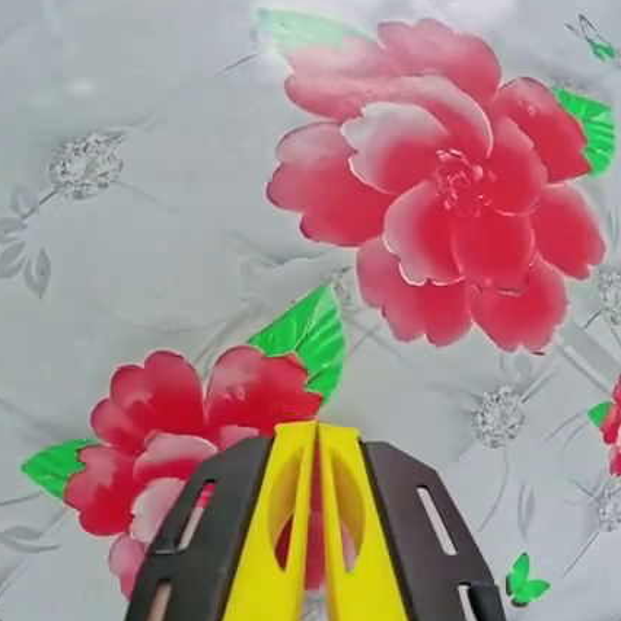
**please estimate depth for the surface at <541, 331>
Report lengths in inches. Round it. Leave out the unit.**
8

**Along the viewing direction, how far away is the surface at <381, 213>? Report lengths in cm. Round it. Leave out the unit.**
20

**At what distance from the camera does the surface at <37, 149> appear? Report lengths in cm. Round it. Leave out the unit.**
17

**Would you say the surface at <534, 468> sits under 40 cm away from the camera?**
Yes

